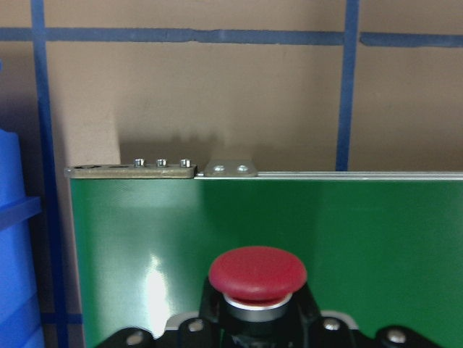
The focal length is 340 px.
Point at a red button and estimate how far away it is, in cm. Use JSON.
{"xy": [248, 273], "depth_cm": 13.8}
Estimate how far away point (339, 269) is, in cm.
21.8
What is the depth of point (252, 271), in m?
0.140
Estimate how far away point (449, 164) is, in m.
0.273
